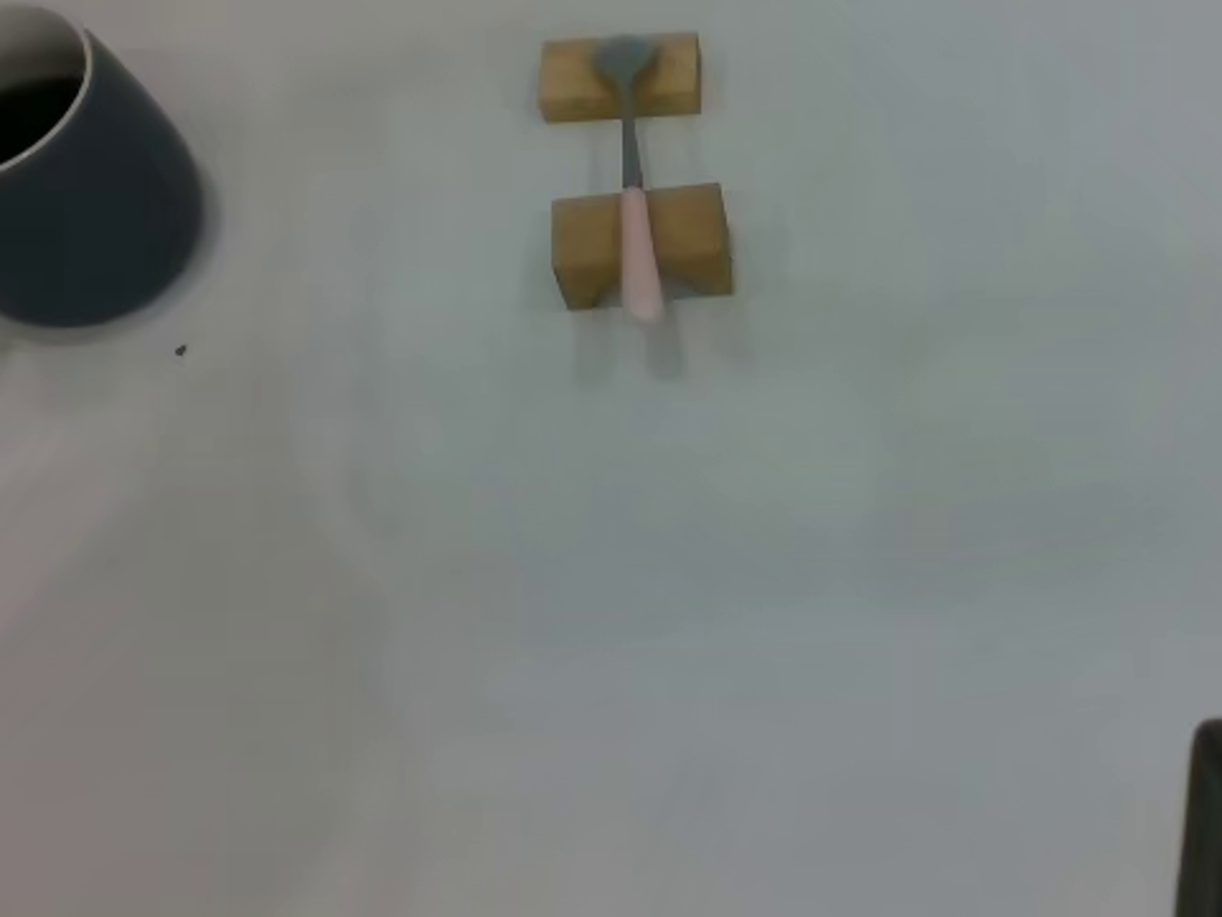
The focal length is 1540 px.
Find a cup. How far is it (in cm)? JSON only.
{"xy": [72, 189], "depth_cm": 54.0}
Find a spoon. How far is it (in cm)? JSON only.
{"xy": [636, 214], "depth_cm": 55.3}
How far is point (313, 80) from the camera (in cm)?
63.5
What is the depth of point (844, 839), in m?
0.473
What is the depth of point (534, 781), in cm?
48.6
